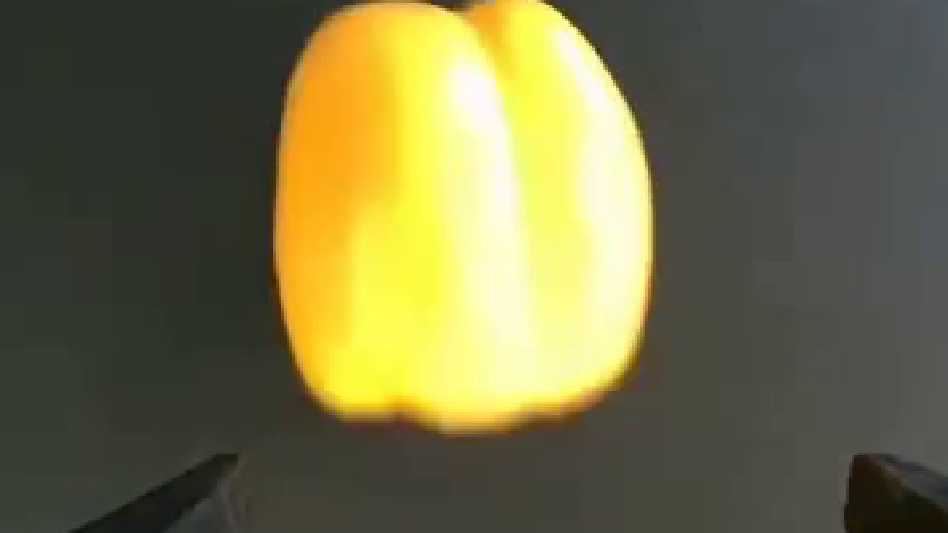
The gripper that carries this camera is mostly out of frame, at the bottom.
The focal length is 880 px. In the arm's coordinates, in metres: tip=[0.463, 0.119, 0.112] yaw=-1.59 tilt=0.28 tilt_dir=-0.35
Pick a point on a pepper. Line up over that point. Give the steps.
Pepper: at (461, 210)
Spot straight below the gripper: (488, 388)
Offset right in the picture: about -0.012 m
Offset up in the picture: about 0.039 m
Picture right, in the arm's axes = (cos(yaw), sin(yaw)) = (cos(-1.59), sin(-1.59)) = (-0.019, -1.000)
Picture up, in the arm's axes = (-sin(yaw), cos(yaw)) = (1.000, -0.019)
Move = offset right * picture right + offset up * picture up = -0.012 * (-0.019, -1.000) + 0.039 * (1.000, -0.019) = (0.039, 0.011) m
Goal = tip + move = (0.463, 0.119) + (0.039, 0.011) = (0.502, 0.130) m
Distance to move = sqrt(0.039^2 + 0.011^2) = 0.041 m
Lined up to begin with (within 0.02 m)? 0.041 >= 0.02, so no
